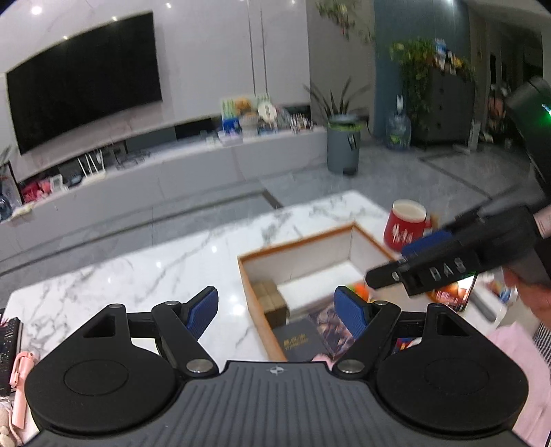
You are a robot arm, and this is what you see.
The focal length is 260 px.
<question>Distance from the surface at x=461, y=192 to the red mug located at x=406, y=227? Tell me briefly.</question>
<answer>About 1.67 m apart.</answer>
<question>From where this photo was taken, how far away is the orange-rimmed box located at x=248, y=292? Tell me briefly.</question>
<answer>Roughly 0.34 m from the viewpoint.</answer>
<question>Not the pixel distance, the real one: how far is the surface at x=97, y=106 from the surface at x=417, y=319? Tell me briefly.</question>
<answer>1.92 m or so.</answer>
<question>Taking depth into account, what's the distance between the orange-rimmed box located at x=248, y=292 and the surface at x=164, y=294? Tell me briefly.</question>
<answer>Close to 0.23 m.</answer>
